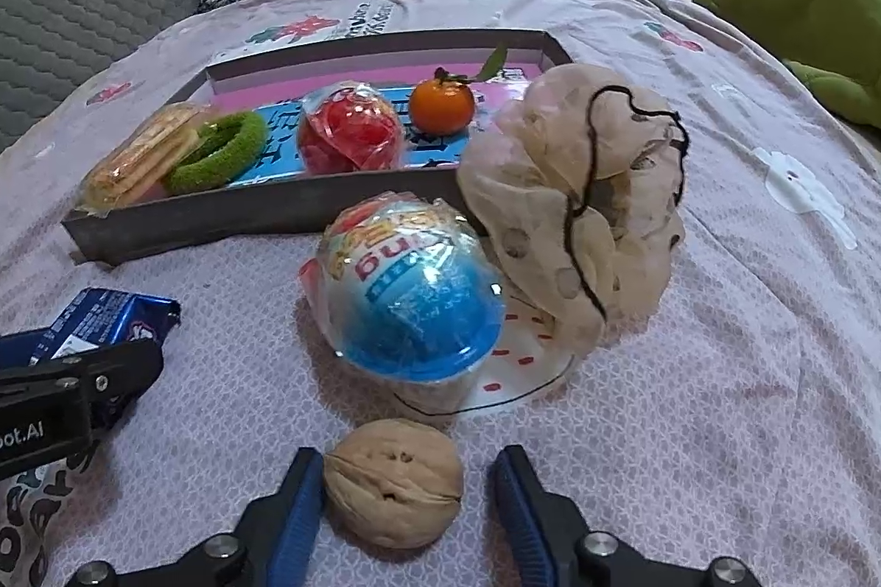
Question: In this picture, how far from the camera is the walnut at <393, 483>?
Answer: 9.8 centimeters

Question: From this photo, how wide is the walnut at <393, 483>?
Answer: 3.3 centimeters

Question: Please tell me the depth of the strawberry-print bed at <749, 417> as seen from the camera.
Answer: 11.8 centimeters

